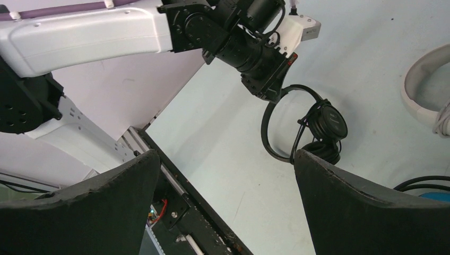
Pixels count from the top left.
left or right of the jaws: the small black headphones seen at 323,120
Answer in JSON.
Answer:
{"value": "right"}
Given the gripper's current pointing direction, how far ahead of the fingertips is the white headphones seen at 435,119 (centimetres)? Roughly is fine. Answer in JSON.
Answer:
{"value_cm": 15}
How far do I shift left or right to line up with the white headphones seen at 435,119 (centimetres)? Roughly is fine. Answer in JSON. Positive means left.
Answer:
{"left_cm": -32}
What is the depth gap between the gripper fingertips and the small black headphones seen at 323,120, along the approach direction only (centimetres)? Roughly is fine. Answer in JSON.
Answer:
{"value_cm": 17}
